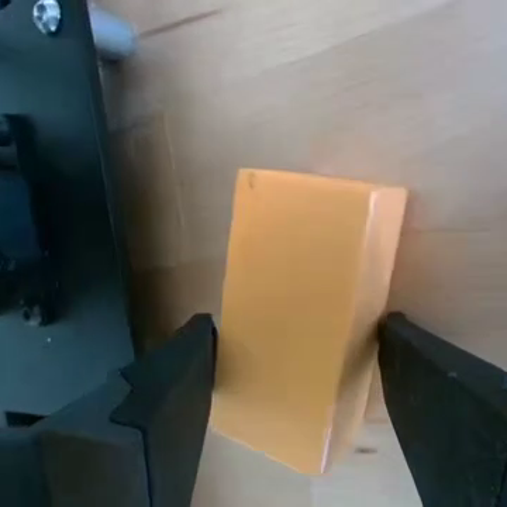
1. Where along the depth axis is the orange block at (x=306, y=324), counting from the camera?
100 millimetres.
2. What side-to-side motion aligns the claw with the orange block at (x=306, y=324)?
Right: 3 millimetres.
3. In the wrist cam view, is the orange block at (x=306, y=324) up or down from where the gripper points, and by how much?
Up: 8 millimetres.
